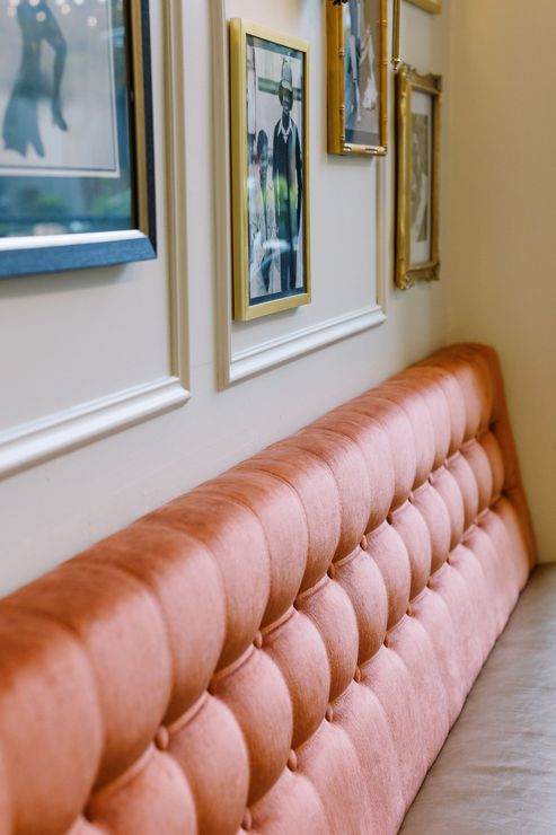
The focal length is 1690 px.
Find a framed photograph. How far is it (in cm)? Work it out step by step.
Pixel: (268, 169)
Opposite edges: (264, 27), (271, 311)
Apparent span = sqrt((271 - 264)^2 + (311 - 27)^2) = 284 px
Actual span: about 37.0 cm
Distance = focal length * actual span / apparent span = 1690 * 37.0 / 284 = 220.2 cm
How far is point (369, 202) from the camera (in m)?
2.69
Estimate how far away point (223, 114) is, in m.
2.07
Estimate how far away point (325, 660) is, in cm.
206.8
